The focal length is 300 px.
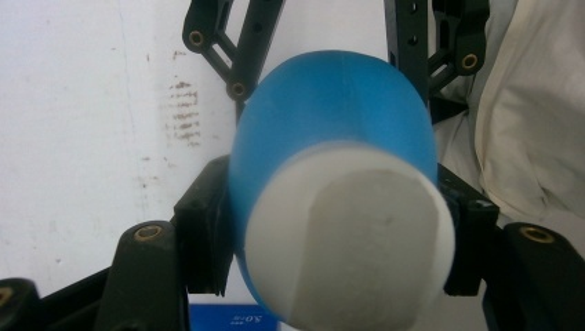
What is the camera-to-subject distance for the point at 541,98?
1.217ft

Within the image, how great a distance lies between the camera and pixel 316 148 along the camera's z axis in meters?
0.068

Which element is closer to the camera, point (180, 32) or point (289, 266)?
point (289, 266)

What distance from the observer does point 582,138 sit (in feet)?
1.140

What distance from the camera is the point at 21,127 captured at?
1.118 feet

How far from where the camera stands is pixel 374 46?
1.065 feet

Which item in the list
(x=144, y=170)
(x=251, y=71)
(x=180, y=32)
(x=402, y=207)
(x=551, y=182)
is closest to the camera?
(x=402, y=207)

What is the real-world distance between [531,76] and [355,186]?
0.447 metres

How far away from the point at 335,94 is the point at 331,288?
0.047 metres

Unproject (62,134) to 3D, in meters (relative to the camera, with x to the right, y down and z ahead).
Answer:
(-0.264, -0.036, 0.341)

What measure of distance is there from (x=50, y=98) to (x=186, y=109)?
15.6 cm

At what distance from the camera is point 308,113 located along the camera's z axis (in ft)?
0.250

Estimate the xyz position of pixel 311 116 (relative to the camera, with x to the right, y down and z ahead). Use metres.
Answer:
(0.005, -0.012, 0.075)

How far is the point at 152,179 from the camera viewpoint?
348 millimetres

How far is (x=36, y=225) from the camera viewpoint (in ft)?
1.174

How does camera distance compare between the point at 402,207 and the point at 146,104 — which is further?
the point at 146,104

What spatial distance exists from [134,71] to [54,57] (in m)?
0.090
